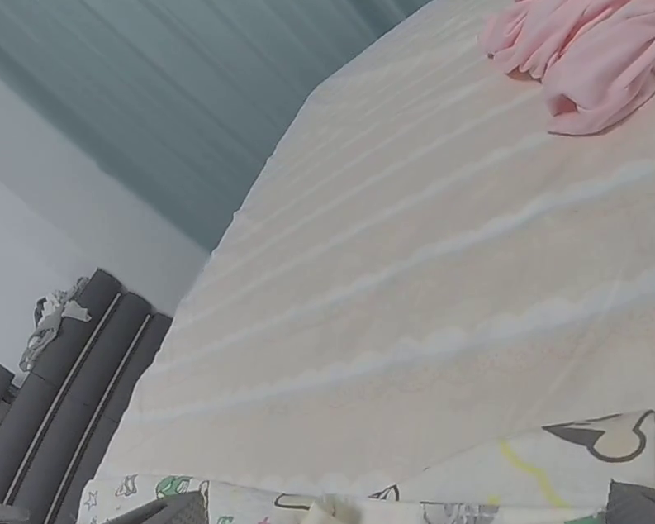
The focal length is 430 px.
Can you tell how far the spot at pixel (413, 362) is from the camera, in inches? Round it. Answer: 8 inches.
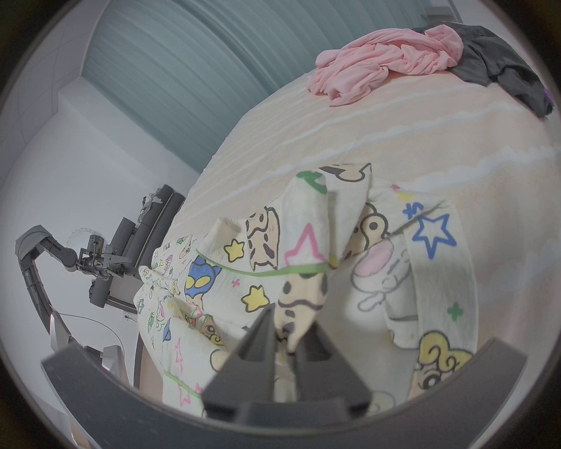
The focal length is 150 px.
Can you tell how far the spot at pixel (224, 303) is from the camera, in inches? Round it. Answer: 4 inches.
